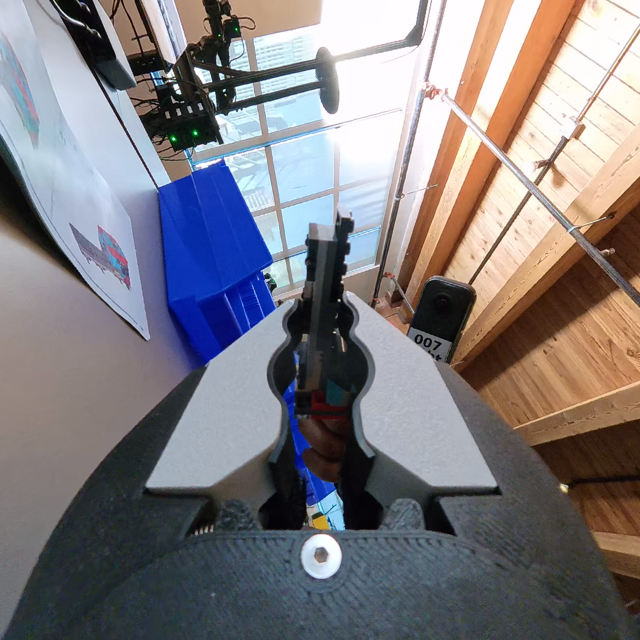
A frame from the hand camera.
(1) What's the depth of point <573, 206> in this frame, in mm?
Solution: The camera is 2322 mm from point <573, 206>.
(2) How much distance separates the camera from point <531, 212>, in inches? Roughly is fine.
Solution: Depth: 120 in.
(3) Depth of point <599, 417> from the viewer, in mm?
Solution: I'd say 2663 mm.
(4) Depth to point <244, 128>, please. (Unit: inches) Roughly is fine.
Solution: Somewhere near 112 in.
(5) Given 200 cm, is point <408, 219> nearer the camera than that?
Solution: no
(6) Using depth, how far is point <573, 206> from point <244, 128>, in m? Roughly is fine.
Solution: Close to 2.57 m.
